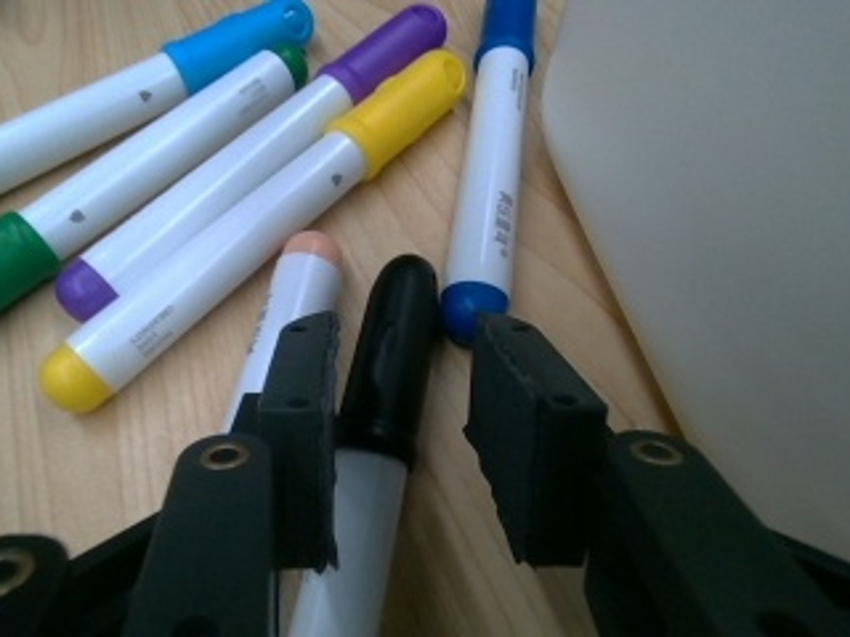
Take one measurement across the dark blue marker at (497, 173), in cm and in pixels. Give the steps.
Physical span ≈ 1.4 cm
Edge pixels: (462, 170), (518, 175)
Span in pixels = sqrt((518 - 462)^2 + (175 - 170)^2) = 56 px
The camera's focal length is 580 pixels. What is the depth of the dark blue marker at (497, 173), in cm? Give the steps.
Distance from the camera = focal length * physical span / span in pixels = 580 * 1.4 / 56 = 14.5 cm
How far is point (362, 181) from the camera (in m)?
0.156
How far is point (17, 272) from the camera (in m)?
0.129
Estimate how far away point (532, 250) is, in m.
0.146
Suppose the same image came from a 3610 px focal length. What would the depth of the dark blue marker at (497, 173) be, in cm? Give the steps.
Distance from the camera = focal length * physical span / span in pixels = 3610 * 1.4 / 56 = 90.2 cm
